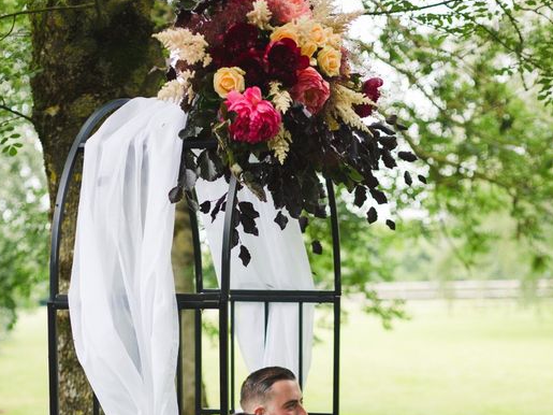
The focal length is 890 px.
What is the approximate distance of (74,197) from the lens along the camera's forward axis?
3.65 metres

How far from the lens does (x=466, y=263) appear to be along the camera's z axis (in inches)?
287

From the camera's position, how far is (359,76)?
8.60ft

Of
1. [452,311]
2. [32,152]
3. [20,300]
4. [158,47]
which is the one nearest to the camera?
[158,47]

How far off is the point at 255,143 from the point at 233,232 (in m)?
0.52

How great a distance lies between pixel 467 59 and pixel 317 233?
6.22 ft

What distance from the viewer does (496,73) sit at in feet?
14.1

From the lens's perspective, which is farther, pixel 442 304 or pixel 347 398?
pixel 442 304

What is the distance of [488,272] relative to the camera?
2555cm

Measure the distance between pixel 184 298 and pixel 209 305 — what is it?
17 cm

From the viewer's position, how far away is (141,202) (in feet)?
8.38

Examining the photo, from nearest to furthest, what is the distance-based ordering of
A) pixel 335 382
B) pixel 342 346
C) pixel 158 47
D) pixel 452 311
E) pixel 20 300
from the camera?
pixel 335 382 → pixel 158 47 → pixel 20 300 → pixel 342 346 → pixel 452 311

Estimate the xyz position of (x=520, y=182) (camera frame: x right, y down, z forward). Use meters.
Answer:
(1.81, -0.19, 6.60)

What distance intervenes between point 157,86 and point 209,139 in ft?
5.17

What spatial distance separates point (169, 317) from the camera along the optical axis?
238cm

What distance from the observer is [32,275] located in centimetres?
724

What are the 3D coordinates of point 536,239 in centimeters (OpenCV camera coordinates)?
(194, 24, 663)

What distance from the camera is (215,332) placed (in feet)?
21.6

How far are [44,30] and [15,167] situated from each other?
5035 mm

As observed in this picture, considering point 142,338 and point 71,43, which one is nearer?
point 142,338

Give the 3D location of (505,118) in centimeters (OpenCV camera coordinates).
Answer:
(155, -60, 602)

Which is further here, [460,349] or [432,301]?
[432,301]

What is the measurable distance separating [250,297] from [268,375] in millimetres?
403
